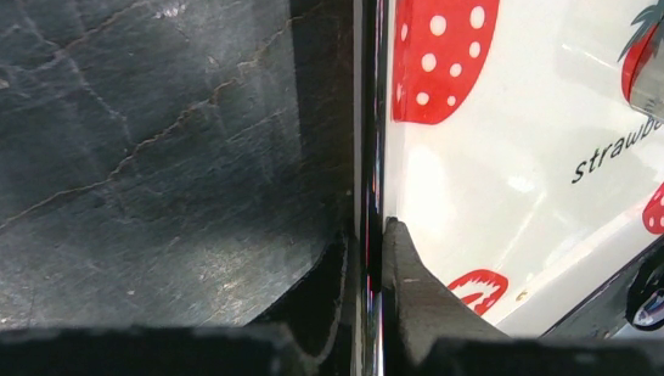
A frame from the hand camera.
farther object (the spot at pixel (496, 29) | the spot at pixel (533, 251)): the spot at pixel (533, 251)
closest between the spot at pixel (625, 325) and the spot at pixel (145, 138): the spot at pixel (145, 138)
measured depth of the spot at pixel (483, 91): 149mm
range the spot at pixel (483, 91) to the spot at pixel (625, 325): 432mm
